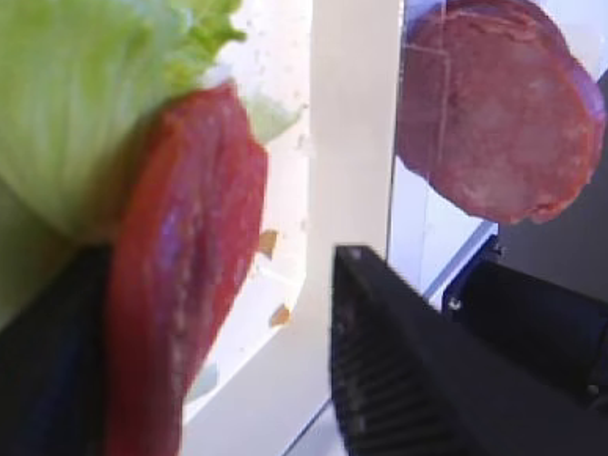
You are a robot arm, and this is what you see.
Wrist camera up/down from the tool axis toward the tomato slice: Up.
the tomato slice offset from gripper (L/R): 0.6 centimetres to the left.
